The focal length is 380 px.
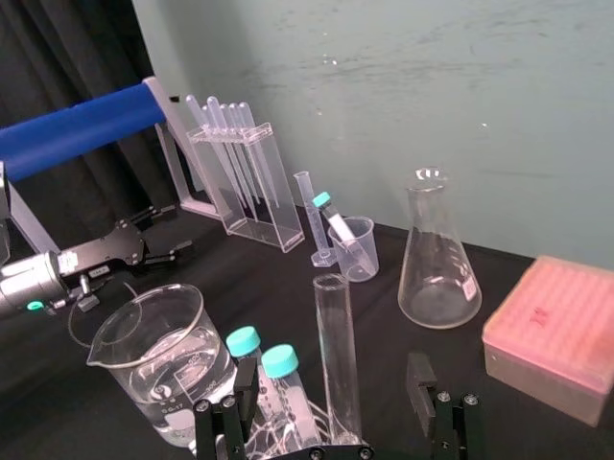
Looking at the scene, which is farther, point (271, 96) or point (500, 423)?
point (271, 96)

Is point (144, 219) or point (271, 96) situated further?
point (271, 96)

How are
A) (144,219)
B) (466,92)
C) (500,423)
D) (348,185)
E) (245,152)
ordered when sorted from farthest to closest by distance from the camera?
(348,185)
(466,92)
(245,152)
(144,219)
(500,423)

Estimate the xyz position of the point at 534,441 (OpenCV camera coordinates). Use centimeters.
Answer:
(16.6, 15.3, 27.8)

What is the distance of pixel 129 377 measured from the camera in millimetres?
288

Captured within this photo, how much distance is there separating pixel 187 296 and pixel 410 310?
225 millimetres

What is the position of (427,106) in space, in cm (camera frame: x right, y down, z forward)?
(22.5, -25.0, 72.7)

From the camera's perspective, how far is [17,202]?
546 mm

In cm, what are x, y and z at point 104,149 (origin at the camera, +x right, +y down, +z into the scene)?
(-56.2, -23.7, 102.0)

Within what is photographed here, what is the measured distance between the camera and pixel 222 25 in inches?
40.20

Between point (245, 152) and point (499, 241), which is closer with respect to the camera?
point (245, 152)

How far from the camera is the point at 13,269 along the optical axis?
415mm

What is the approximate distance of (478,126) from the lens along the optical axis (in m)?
0.676

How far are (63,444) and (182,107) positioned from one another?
4.058ft

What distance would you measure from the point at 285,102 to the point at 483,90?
1.736 feet

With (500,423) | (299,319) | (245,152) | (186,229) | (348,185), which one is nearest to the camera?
(500,423)

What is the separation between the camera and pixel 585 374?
25.6 centimetres

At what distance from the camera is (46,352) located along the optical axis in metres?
0.523

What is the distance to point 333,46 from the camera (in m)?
0.807

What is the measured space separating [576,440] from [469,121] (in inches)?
21.83

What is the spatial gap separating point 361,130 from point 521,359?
2.232 ft

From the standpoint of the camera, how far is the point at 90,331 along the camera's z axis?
542mm

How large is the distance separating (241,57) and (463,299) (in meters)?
0.934
